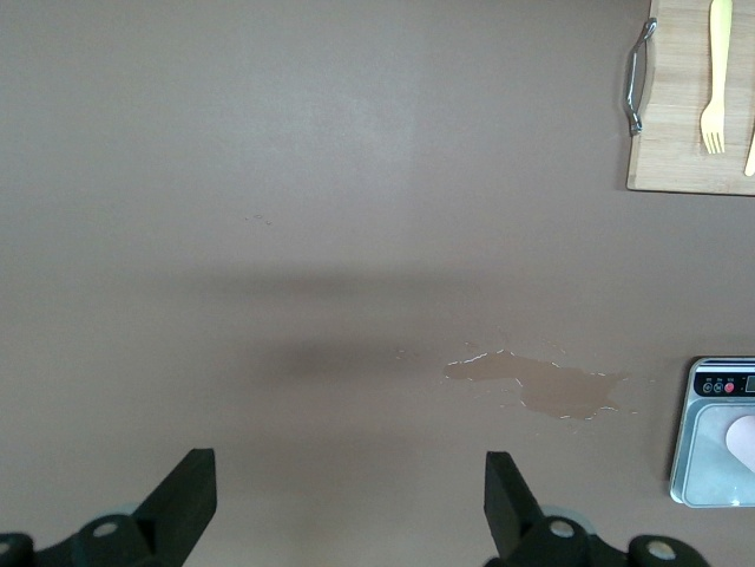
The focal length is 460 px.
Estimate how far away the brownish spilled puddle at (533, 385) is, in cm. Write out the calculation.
Actual span ≈ 6.3 cm
Endpoints: (529, 408), (538, 360)
Apparent span = √((538 - 529)² + (408 - 360)²) = 49 px
Distance from the camera = focal length × actual span / apparent span = 460 × 6.3 / 49 = 59.1 cm
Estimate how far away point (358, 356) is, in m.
0.54
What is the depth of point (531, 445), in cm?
58.6
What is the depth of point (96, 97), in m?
0.46
